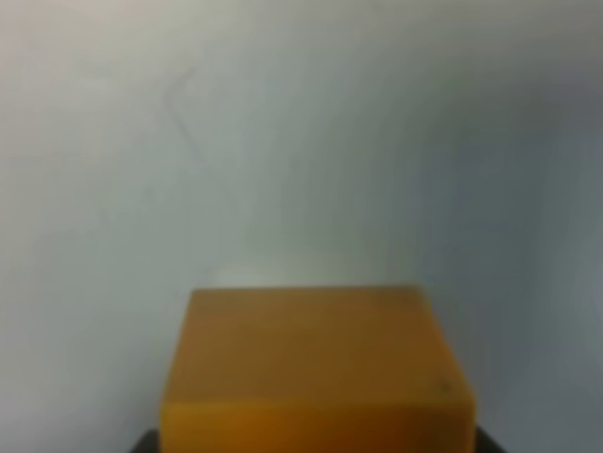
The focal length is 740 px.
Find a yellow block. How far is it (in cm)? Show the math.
Position in the image: (317, 430)
Edges: (161, 430), (473, 430)
Size in the image = 473 - 161 = 312 px
Real size ≈ 4.3 cm
Distance = focal length · real size / size in the image = 740 · 4.3 / 312 = 10.2 cm
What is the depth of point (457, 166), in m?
0.13
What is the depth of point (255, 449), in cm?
10.2
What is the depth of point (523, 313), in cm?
13.7
